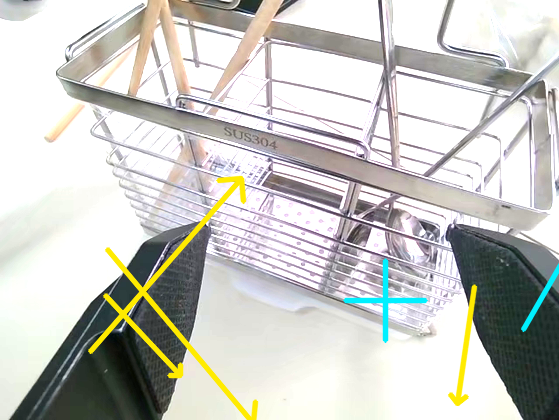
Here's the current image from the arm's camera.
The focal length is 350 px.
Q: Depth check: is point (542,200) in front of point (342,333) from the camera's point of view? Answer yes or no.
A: yes
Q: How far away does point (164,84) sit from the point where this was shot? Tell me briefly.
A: I'd say 21.6 cm.
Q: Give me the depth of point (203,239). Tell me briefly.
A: I'd say 10.0 cm.
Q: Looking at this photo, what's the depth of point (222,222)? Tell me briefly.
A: 21.9 cm, roughly.
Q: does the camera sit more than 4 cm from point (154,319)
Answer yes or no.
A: yes
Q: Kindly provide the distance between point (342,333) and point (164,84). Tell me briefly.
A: Best guess: 19.8 cm.
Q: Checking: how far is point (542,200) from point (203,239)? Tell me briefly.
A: roughly 12.0 cm
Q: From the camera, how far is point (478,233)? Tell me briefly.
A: Close to 8.8 cm.
